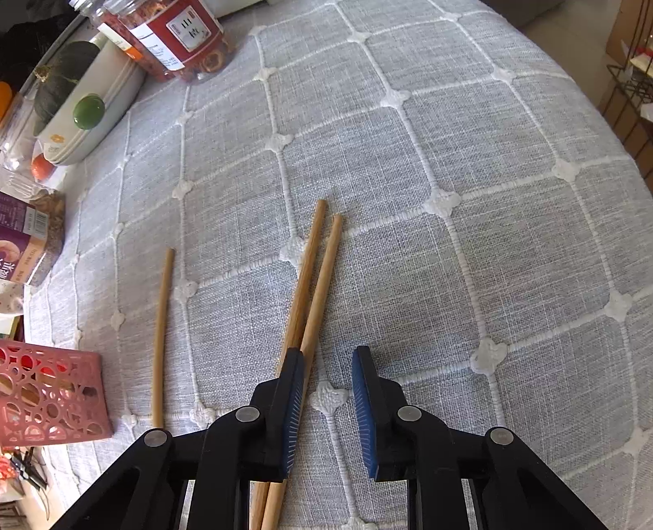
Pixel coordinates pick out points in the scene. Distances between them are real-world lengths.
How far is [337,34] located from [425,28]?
0.064 m

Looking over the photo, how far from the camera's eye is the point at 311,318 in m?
0.129

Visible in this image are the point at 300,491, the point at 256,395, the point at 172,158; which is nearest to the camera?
the point at 256,395

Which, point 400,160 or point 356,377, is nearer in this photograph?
point 356,377

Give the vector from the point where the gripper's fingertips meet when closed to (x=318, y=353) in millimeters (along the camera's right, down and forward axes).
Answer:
(-5, -1, 1)

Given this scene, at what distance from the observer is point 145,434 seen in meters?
0.065

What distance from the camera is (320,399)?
125 mm

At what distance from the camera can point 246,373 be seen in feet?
0.452

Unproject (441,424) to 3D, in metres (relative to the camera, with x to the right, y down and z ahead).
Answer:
(0.031, 0.042, 0.071)

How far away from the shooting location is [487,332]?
0.360ft

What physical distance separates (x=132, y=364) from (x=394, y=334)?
167 millimetres

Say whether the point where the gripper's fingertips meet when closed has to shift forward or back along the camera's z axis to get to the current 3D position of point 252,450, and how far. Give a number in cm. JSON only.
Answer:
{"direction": "back", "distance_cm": 6.1}

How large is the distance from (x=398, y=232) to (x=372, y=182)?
2.9 centimetres

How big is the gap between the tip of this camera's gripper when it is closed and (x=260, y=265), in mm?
56

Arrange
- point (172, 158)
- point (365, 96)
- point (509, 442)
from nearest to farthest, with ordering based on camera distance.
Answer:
point (509, 442) < point (365, 96) < point (172, 158)

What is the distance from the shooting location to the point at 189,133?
18.8 centimetres

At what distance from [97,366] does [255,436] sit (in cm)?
18.5

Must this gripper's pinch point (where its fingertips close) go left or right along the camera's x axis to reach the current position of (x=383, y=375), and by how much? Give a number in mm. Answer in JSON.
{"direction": "right", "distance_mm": 22}

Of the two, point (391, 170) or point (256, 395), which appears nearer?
point (256, 395)

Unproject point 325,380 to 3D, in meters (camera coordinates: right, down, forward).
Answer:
(-0.001, 0.047, 0.126)

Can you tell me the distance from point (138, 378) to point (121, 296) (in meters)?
0.060

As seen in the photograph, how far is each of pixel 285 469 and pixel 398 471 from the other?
0.030 metres

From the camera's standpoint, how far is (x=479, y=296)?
11.4 centimetres

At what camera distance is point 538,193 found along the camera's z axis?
0.112 meters

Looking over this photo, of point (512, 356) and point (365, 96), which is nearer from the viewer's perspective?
point (512, 356)

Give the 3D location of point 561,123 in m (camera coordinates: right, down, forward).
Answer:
(0.130, -0.084, 0.112)

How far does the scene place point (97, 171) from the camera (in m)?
0.222
